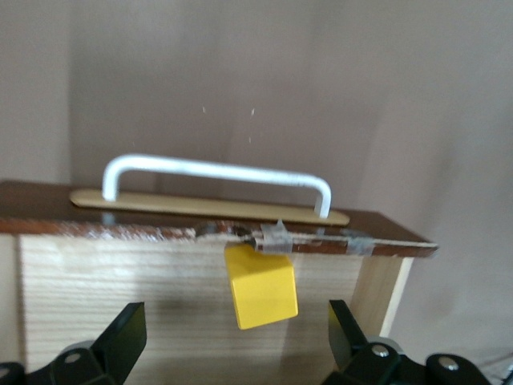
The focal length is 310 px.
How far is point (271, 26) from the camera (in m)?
0.328
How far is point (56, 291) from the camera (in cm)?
24.6
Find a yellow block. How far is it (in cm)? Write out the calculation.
Position in the image: (260, 286)
Edge pixels: (231, 288), (294, 276)
Span in the image = √((294 - 231)² + (288 - 276)²) = 64 px
Real span ≈ 4.7 cm
Distance from the camera = focal length · real span / span in the image = 310 · 4.7 / 64 = 22.8 cm
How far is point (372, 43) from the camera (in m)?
0.356
